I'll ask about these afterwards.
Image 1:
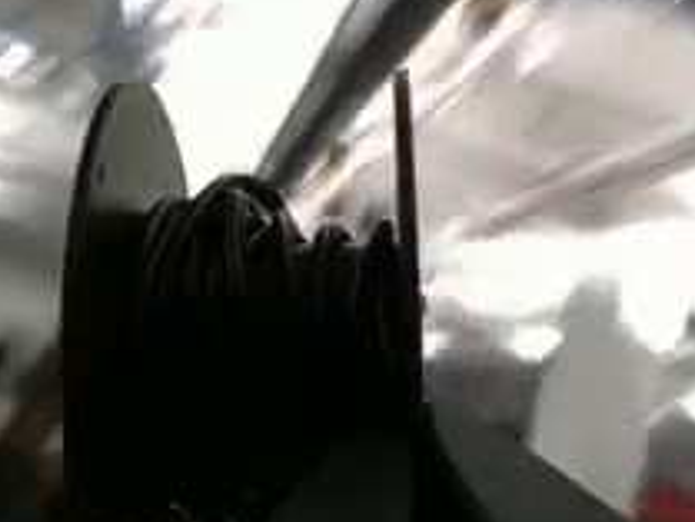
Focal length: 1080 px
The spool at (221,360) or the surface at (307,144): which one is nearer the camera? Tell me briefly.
The spool at (221,360).
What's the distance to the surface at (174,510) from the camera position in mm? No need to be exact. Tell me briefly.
Depth: 116 millimetres.
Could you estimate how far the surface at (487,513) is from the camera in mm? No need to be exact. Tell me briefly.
I'd estimate 79 millimetres.
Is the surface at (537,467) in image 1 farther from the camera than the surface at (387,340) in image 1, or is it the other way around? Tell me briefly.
It would be the surface at (387,340) in image 1.
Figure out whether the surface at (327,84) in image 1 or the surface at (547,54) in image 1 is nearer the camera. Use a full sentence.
It looks like the surface at (327,84) in image 1 is nearer.
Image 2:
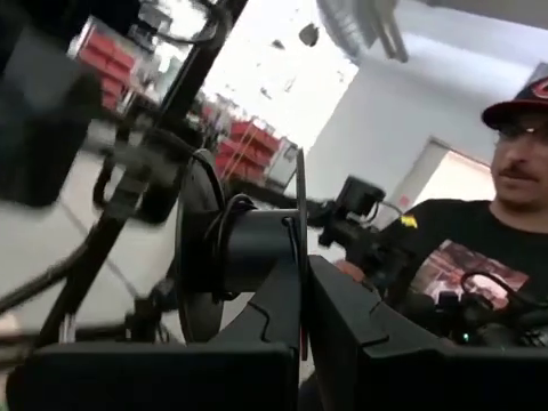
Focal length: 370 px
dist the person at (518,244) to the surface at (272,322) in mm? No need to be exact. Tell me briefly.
About 708 millimetres.
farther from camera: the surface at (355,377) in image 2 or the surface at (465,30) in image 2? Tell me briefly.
The surface at (465,30) in image 2, I'd say.
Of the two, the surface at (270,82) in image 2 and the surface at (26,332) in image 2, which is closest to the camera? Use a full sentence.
It looks like the surface at (26,332) in image 2 is nearer.
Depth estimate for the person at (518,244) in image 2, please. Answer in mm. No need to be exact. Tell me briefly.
Somewhere near 636 millimetres.
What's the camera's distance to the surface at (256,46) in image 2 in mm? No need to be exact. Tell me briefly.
Its depth is about 4776 millimetres.
